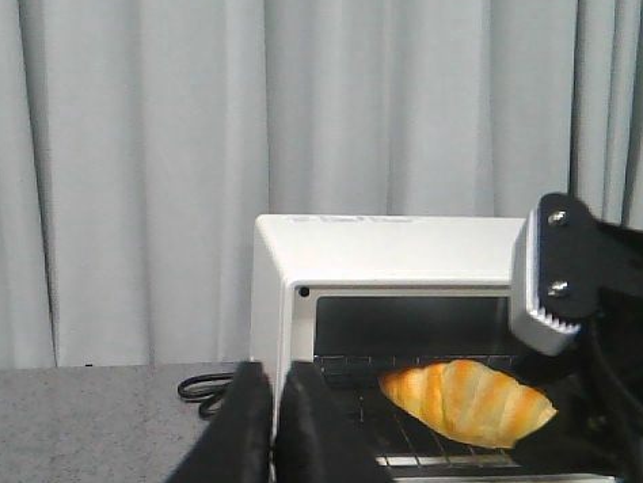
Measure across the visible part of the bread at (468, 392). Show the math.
True size ≈ 6.1 cm
Endpoints: (447, 435), (482, 365)
Size in pixels = √((482 − 447)² + (435 − 365)²) = 78 px
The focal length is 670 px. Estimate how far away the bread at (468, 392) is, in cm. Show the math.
Distance from the camera = focal length × true size / size in pixels = 670 × 6.1 / 78 = 52.4 cm
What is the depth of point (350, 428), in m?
0.09
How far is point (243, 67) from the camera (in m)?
0.72
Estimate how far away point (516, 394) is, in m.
0.51
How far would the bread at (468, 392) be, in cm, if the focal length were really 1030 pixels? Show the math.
Distance from the camera = focal length × true size / size in pixels = 1030 × 6.1 / 78 = 80.6 cm
